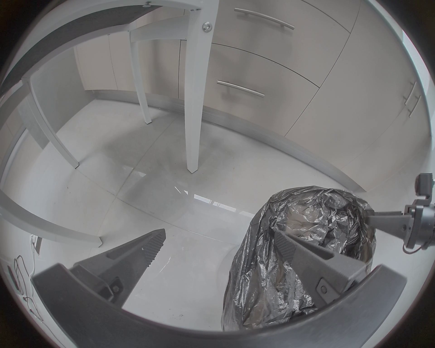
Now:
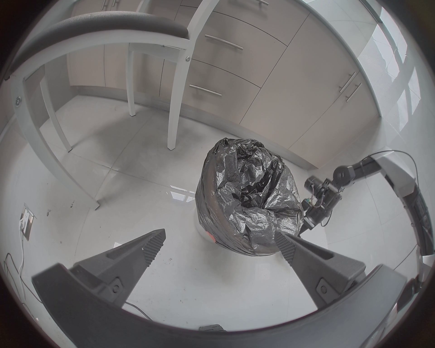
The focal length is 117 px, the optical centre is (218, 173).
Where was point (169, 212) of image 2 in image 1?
[184, 265]
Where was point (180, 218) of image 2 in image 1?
[198, 274]
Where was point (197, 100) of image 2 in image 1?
[229, 103]
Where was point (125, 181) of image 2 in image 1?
[131, 216]
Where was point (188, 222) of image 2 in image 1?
[207, 278]
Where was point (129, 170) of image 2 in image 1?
[137, 201]
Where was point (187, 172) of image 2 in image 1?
[212, 207]
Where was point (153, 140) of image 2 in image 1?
[169, 158]
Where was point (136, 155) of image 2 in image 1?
[147, 179]
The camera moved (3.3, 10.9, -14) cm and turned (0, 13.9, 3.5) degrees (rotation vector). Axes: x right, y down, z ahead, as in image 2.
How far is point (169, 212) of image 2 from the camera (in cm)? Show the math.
Match in image 1: (184, 265)
Lens distortion: too large to triangulate
Depth by eye ≈ 35.6 cm
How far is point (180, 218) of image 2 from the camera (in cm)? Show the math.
Match in image 1: (198, 274)
Lens distortion: too large to triangulate
Depth by eye ≈ 35.9 cm
